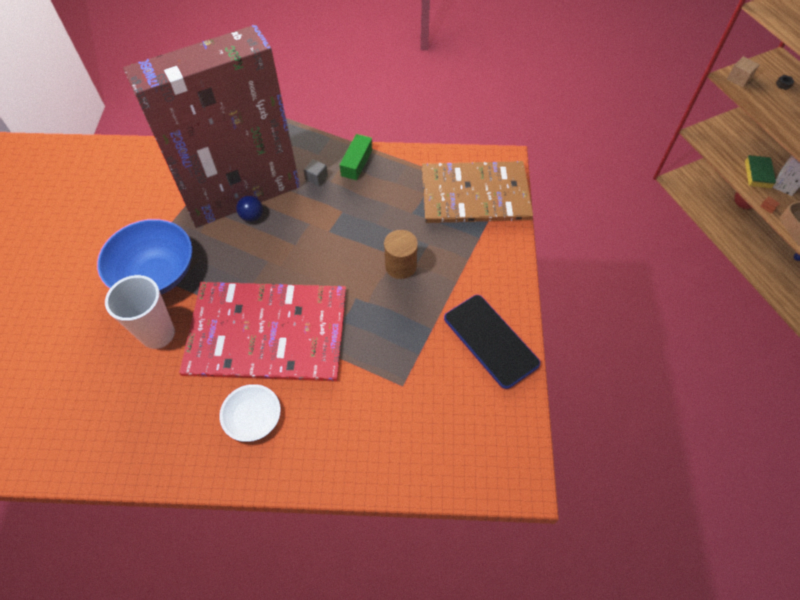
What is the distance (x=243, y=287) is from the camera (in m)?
0.99

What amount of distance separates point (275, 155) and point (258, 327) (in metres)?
0.28

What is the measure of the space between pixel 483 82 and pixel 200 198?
1.81m

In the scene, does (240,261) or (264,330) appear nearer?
(264,330)

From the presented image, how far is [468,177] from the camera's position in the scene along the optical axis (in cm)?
110.0

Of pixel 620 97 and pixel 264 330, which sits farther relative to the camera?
pixel 620 97

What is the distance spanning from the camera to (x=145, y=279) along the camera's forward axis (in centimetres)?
88.6

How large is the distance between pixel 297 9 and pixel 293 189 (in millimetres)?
2030

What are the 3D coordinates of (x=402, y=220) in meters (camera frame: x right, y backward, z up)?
(0.004, -1.067, 0.133)

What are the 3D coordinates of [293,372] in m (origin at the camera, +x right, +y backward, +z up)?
(-0.152, -0.913, -0.104)

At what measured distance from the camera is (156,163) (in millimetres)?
1137

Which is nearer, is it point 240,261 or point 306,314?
point 306,314

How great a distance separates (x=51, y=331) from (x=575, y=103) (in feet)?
6.91

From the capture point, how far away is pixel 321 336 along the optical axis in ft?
3.09

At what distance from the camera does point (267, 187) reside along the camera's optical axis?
1067 mm

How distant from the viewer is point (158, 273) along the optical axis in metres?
1.01

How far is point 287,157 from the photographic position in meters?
1.04
